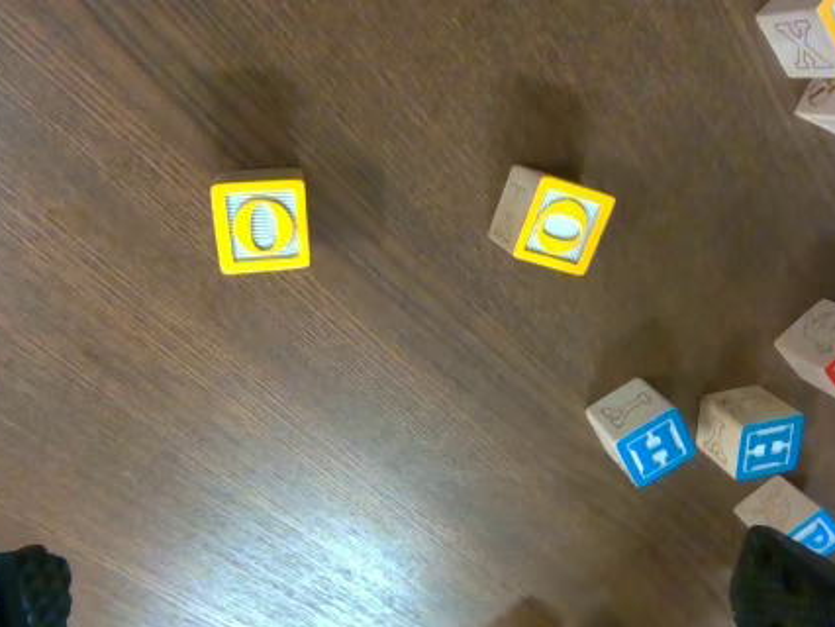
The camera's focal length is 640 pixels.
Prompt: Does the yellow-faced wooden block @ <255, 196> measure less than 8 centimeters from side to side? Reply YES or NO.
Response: YES

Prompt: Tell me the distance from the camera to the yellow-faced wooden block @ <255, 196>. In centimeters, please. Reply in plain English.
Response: The yellow-faced wooden block @ <255, 196> appears at a camera distance of 20.7 centimeters.

